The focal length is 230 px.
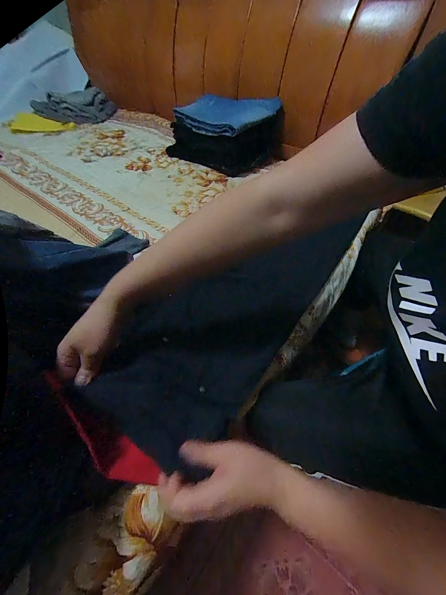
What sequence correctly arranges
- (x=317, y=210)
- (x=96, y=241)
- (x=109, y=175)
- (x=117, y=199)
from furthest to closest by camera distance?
1. (x=109, y=175)
2. (x=117, y=199)
3. (x=96, y=241)
4. (x=317, y=210)

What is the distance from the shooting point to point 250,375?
35.4cm

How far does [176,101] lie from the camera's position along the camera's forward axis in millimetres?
1126

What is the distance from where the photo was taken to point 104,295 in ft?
0.858

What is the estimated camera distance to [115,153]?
2.934 ft

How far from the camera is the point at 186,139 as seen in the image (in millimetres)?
812

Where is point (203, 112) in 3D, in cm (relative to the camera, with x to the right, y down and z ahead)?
(-6.9, -64.4, 78.3)

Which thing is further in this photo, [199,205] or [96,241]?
[199,205]

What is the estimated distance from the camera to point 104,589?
238 mm

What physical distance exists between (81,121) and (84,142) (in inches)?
8.88

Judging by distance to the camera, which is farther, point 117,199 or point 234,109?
point 234,109

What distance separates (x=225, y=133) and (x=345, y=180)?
2.202ft

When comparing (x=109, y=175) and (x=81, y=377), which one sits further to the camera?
(x=109, y=175)

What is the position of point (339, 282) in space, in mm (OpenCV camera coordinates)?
(284, -37, 551)

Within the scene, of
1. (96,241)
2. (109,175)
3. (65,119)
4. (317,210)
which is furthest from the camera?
(65,119)

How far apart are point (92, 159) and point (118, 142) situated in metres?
0.157

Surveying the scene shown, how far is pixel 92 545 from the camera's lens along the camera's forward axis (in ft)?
0.820

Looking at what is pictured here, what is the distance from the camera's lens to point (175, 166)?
33.22 inches

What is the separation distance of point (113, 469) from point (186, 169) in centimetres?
88.3

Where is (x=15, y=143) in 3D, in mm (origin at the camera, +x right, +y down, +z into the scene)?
(-823, -610, 894)

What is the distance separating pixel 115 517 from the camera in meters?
0.263

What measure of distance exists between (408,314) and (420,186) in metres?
0.122

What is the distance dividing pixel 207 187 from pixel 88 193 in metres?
0.375
